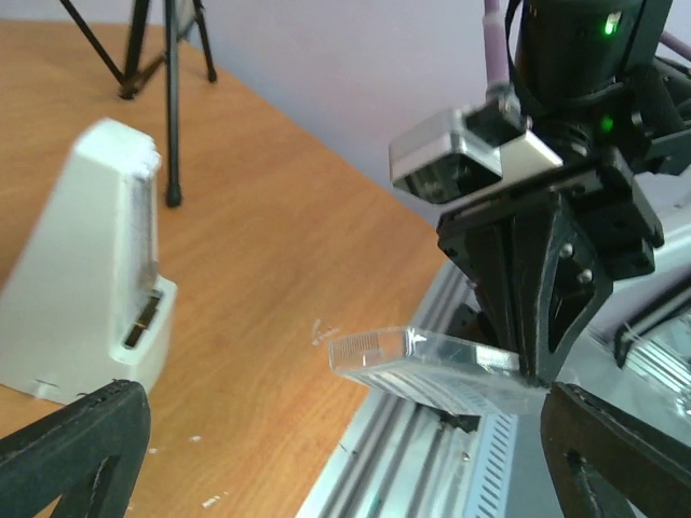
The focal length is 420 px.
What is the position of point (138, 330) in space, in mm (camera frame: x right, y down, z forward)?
(-142, 52, 294)

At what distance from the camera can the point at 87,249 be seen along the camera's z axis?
22.5 cm

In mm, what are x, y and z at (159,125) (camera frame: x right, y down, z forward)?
(-251, -179, 576)

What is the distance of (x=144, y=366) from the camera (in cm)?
29.2

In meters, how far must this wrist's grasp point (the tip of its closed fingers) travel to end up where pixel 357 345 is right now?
0.061

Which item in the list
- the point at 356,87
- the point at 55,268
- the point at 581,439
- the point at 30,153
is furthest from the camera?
the point at 356,87

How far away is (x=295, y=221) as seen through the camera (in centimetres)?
56.8

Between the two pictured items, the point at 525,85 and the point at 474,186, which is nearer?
the point at 474,186

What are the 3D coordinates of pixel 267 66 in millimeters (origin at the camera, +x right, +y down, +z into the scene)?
(-142, -360, 799)

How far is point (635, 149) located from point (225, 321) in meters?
0.353

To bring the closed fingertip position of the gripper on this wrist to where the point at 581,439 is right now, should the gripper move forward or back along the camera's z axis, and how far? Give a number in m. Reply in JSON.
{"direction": "back", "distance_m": 0.017}

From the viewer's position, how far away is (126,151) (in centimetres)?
21.0

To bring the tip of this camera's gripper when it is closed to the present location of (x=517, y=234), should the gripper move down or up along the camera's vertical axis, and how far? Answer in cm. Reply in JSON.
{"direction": "up", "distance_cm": 4.4}

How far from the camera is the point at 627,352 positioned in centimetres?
68.9

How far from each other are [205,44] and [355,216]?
1.194 ft

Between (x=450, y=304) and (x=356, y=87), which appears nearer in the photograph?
(x=450, y=304)

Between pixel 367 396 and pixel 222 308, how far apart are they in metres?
0.169

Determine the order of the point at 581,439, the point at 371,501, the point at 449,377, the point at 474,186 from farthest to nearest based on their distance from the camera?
the point at 371,501, the point at 474,186, the point at 449,377, the point at 581,439

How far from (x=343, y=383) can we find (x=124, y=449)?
351 millimetres

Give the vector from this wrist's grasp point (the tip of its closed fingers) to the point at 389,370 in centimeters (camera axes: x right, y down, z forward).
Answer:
(1.7, 0.8, 6.0)

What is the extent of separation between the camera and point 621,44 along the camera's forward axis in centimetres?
21.3

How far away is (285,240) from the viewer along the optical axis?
1.748 ft

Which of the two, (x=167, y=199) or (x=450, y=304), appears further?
(x=450, y=304)

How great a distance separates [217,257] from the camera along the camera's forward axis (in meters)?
0.459

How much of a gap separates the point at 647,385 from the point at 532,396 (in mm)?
666

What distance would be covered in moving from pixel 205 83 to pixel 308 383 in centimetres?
56.0

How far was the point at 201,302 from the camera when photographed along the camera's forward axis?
40.9 cm
